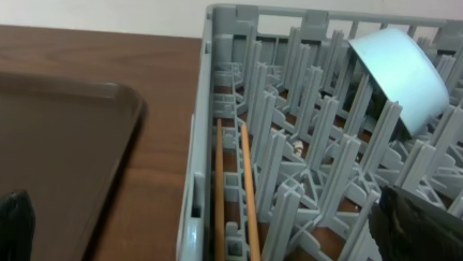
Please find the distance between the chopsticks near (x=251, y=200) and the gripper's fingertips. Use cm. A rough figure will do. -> 20 cm
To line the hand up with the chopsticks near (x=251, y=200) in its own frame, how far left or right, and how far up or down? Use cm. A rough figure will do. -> right 4 cm, down 13 cm
